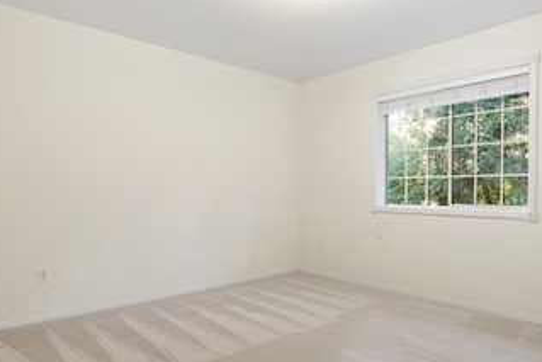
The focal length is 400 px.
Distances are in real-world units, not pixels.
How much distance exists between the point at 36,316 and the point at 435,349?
3081 millimetres

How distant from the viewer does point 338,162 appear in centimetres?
469

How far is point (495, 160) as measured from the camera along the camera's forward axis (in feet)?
11.1

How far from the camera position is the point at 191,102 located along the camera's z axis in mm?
4334

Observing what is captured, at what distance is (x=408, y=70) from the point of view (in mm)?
3958

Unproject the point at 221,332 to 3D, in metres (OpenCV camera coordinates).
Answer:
(-0.34, 1.14, 3.03)

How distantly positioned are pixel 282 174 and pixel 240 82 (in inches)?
48.1

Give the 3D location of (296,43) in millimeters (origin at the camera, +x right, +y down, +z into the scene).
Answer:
(283, -1315, 3898)

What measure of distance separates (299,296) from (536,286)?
2.10 metres

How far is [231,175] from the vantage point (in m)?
4.62

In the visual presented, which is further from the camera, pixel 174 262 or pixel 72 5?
pixel 174 262

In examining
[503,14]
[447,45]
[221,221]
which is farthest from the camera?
[221,221]

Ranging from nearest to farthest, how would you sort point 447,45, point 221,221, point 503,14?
point 503,14 → point 447,45 → point 221,221

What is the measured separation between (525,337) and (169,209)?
3.31 meters

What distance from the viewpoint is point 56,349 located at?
111 inches

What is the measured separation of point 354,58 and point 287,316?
108 inches

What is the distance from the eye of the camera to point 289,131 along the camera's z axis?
518 centimetres

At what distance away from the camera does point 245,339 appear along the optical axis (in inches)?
113

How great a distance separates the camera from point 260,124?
489 centimetres

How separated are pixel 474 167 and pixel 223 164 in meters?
2.62

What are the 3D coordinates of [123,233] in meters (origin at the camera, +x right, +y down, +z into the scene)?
(-1.32, 0.50, 3.86)

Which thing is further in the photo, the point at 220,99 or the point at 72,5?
the point at 220,99
